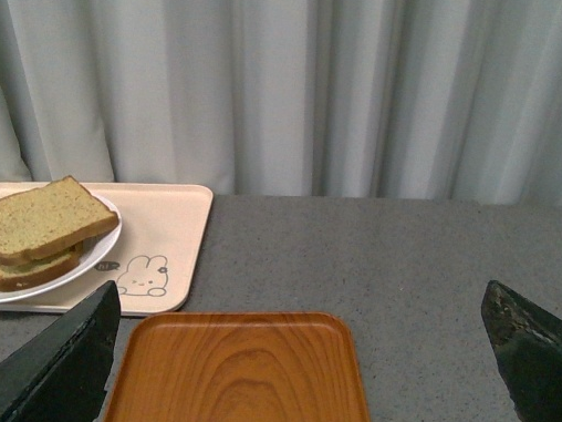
The orange wood-grain tray @ (209, 381) lies roughly 34 cm from the fingertips.
